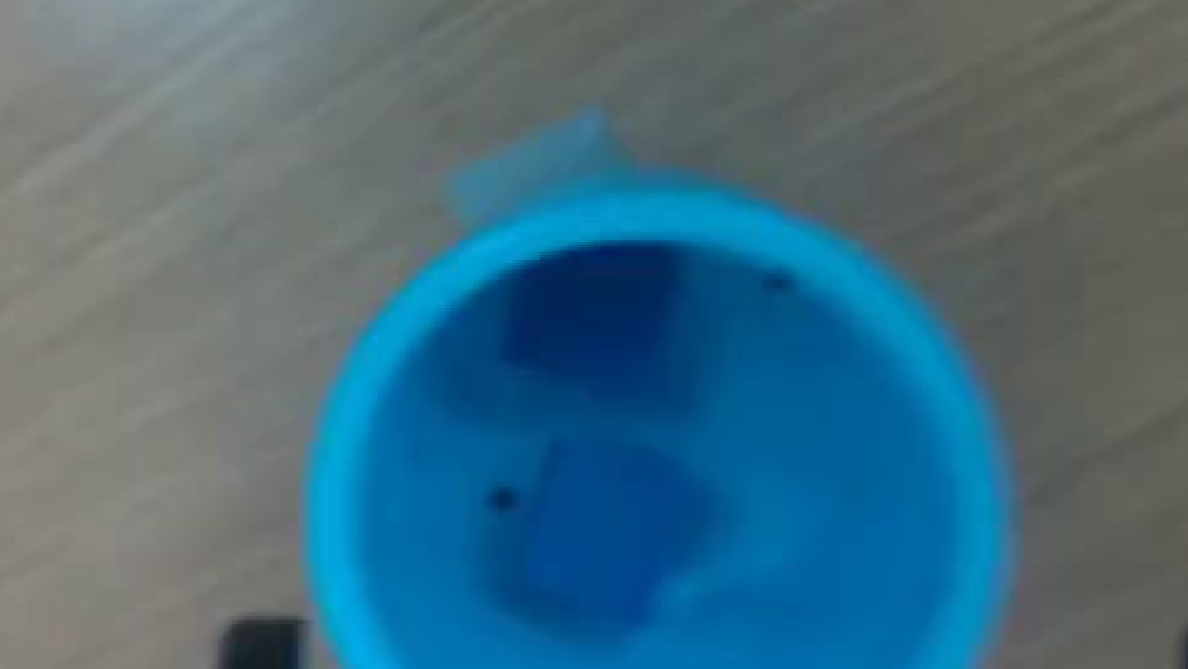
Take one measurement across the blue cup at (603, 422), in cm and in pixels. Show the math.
Actual size ≈ 9.5 cm
Endpoints: (324, 422), (992, 422)
Size in the image = 992 − 324 = 668 px
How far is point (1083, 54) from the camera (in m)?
0.28
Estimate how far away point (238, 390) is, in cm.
30.8
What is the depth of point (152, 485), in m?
0.31
